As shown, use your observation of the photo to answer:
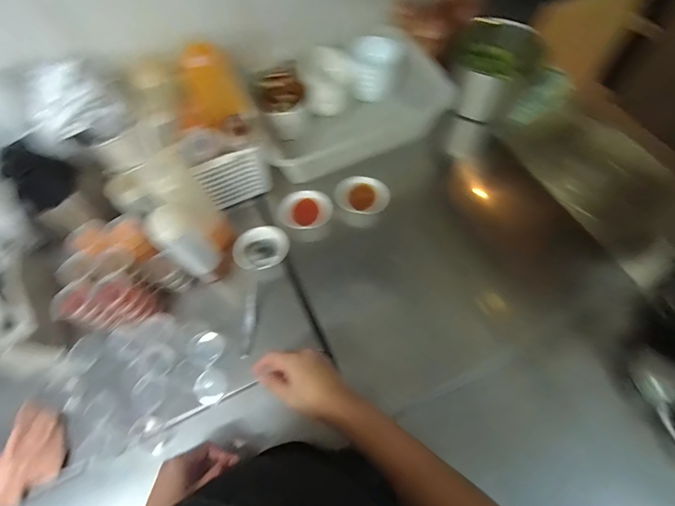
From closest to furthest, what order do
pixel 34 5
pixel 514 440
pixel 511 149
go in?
pixel 34 5 < pixel 514 440 < pixel 511 149

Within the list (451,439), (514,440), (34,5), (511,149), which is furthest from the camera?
(511,149)

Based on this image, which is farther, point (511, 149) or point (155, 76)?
point (511, 149)

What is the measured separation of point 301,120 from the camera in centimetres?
77.4

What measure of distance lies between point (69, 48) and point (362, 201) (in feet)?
1.930

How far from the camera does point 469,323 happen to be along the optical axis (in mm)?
838

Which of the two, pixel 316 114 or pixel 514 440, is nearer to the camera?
pixel 514 440

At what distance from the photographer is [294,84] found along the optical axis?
29.20 inches

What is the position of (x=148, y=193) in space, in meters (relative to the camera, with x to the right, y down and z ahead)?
(-0.294, -0.092, 0.540)

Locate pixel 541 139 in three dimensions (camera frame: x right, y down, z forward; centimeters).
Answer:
(48.0, -26.6, 81.5)

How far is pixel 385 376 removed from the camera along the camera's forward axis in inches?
34.56

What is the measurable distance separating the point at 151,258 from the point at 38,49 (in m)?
0.413

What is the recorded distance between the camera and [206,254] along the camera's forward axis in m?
0.650

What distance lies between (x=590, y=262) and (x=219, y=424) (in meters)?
0.779

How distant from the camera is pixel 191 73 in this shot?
0.634m

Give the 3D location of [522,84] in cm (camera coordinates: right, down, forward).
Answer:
(40.5, -36.8, 75.6)

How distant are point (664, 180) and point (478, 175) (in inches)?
13.85

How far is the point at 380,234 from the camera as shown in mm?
949

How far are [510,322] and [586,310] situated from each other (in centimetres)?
15.2

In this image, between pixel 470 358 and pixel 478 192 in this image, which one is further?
pixel 478 192

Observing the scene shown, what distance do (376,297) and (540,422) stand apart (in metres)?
0.451

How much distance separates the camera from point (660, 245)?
65.7 cm

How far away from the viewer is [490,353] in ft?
2.570
